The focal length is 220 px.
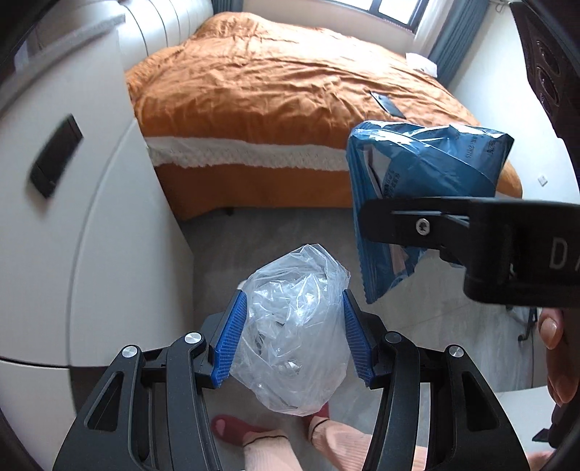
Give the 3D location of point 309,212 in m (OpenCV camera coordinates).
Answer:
(0.084, -0.128, 0.963)

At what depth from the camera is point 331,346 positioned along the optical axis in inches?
4.47

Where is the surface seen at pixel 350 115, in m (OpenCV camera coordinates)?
(0.160, -0.338, 0.509)

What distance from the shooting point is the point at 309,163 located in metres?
0.589

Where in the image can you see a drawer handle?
(54, 156)

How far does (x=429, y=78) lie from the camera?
43.45 inches

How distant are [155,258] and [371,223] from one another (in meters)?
0.388

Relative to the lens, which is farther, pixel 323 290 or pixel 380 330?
pixel 323 290

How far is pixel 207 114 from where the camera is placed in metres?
0.424

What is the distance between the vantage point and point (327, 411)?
58.2 cm

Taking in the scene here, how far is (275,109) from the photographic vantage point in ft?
1.526

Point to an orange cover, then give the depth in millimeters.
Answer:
[283, 83], 508 millimeters

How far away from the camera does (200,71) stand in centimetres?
48.3

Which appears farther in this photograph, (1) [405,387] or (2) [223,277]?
(2) [223,277]

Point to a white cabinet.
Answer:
(73, 217)

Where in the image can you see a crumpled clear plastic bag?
[294,326]

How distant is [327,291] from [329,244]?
802mm

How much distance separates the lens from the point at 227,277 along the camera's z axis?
77.5 centimetres

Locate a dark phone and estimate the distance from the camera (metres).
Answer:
(388, 103), 0.605 metres

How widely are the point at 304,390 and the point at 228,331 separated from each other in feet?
0.212

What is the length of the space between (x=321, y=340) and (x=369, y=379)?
54mm
